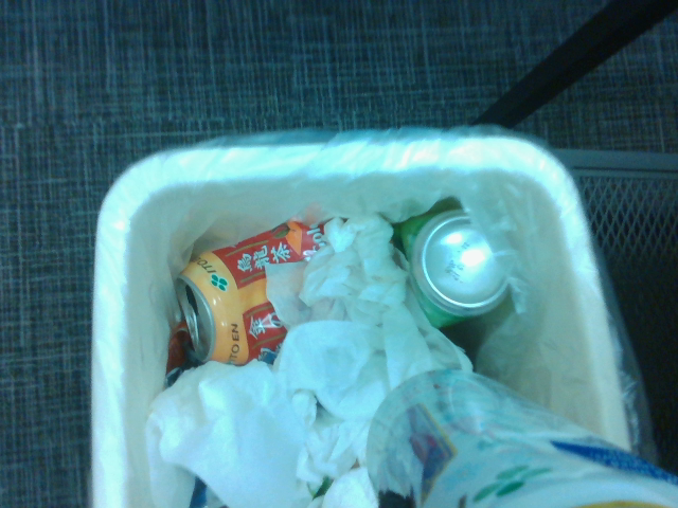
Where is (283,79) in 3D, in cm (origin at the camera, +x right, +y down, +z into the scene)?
(-6.0, -17.7, 67.7)

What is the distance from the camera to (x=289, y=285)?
42.4 centimetres

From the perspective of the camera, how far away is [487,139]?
14.17 inches

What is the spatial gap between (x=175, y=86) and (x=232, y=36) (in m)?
0.080

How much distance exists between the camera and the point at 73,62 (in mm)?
648

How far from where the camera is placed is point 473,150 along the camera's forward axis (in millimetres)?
357

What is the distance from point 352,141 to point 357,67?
36.1cm

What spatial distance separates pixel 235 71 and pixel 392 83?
0.167m

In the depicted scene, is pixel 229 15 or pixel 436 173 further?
pixel 229 15

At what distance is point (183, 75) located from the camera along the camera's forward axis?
66.1 cm

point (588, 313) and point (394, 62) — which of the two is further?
point (394, 62)

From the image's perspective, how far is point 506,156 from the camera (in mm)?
357

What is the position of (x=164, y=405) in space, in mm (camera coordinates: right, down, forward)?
(-94, 85, 346)

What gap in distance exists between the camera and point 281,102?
0.673 meters

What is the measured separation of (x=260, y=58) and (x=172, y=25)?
9.4 cm

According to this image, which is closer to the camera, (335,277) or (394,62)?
(335,277)

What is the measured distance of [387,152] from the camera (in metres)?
0.356
